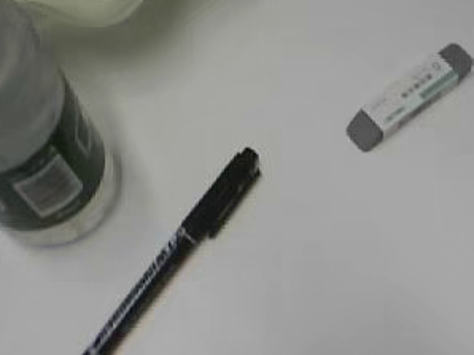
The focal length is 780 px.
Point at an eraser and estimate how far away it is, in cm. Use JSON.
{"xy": [435, 77], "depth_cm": 36.0}
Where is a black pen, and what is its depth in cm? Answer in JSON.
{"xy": [220, 202], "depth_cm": 35.1}
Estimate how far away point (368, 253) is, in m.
0.347
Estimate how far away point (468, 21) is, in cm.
38.0
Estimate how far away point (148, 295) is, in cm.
34.2
